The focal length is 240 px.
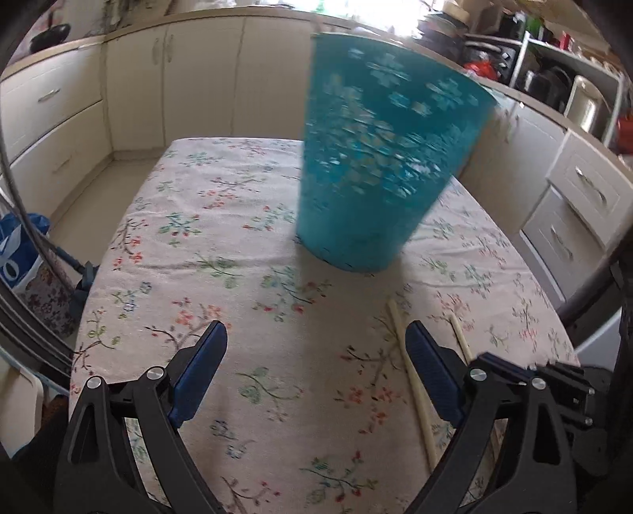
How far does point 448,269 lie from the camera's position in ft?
0.720

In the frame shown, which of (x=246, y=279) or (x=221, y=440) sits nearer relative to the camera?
(x=221, y=440)

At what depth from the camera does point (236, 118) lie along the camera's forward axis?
96.0 cm

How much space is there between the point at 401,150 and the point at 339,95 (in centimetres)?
4.4

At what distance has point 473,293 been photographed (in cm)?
20.4

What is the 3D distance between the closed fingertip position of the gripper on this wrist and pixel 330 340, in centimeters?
2.7

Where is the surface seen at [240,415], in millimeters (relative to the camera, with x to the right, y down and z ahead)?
(-39, 83, 103)

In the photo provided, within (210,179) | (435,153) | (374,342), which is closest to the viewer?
(435,153)

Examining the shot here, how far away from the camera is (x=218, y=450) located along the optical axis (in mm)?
86

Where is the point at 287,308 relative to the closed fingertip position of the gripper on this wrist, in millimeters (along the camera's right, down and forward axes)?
(-18, -1, 26)

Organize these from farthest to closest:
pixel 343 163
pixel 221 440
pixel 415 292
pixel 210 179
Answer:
pixel 210 179 → pixel 415 292 → pixel 343 163 → pixel 221 440

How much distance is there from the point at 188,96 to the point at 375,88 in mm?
1159

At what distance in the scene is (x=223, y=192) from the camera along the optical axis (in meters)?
0.226

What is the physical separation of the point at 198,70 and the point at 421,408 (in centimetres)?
124.7

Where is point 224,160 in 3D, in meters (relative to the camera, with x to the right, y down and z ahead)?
(-0.112, -0.119, 0.271)

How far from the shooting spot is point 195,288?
0.150m

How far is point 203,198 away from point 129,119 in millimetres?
1218

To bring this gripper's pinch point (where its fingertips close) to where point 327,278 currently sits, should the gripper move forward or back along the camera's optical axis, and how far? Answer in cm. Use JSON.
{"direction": "forward", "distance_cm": 5.1}

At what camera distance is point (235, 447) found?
0.090 metres

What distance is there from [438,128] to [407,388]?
0.152 m

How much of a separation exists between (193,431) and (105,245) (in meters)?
0.880

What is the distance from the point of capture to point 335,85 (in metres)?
0.105

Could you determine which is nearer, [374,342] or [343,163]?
[343,163]

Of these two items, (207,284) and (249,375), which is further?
(207,284)

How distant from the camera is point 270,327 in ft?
0.475

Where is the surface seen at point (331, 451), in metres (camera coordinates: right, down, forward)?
(0.009, 0.103, 0.098)

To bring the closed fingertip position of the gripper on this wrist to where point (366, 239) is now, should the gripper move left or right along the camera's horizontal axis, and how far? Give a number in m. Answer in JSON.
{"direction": "right", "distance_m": 0.036}
